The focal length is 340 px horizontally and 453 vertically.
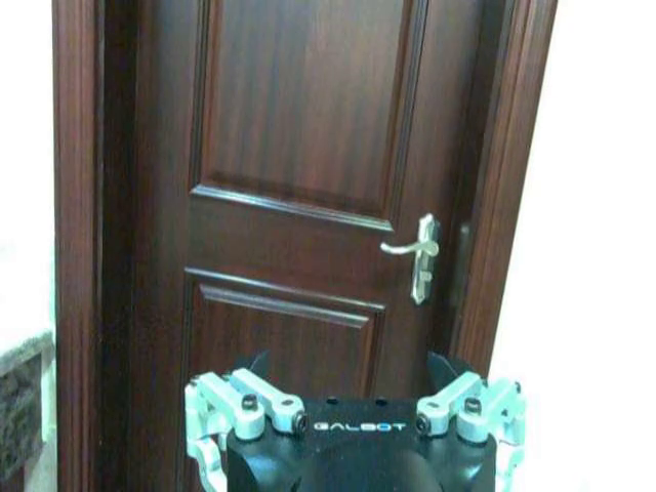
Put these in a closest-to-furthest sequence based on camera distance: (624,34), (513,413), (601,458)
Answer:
(513,413)
(624,34)
(601,458)

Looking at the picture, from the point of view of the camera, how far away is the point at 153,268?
0.71m

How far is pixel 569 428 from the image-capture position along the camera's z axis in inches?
25.58

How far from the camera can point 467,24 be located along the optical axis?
2.120 ft

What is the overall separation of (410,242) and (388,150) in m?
0.15

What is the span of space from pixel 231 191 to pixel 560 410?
2.403 feet

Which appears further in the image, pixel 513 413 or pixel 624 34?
pixel 624 34

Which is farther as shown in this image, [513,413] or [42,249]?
[42,249]

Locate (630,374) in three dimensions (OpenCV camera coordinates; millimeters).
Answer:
(570, 176, 635)

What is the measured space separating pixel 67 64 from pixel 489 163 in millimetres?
729

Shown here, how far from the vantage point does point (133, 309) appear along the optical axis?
0.72 meters

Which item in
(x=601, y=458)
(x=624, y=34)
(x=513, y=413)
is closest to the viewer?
(x=513, y=413)

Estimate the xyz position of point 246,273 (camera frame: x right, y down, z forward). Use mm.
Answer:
(-184, 35, 715)

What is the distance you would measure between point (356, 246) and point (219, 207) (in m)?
0.29

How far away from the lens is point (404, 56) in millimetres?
657

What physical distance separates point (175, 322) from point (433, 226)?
57.4 cm

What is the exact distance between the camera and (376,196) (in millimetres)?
693

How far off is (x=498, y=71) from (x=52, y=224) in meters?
0.82

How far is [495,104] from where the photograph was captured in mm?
575

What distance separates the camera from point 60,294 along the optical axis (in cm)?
60.9

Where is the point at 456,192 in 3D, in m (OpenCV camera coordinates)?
(0.253, -0.090, 0.677)

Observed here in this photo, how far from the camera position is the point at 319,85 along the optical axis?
0.67m

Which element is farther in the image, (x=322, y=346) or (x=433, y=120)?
(x=322, y=346)
